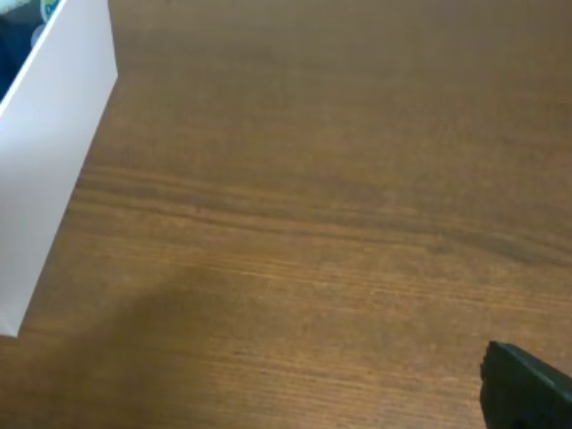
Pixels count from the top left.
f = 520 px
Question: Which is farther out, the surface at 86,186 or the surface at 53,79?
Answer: The surface at 86,186

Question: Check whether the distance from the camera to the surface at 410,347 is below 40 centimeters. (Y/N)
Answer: Y

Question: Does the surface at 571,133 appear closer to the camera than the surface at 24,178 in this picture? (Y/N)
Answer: N

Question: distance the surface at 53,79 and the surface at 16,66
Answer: Approximately 3.1 centimeters

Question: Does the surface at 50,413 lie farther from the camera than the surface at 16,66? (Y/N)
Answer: N

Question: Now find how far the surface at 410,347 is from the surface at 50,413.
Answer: Approximately 15.6 centimeters

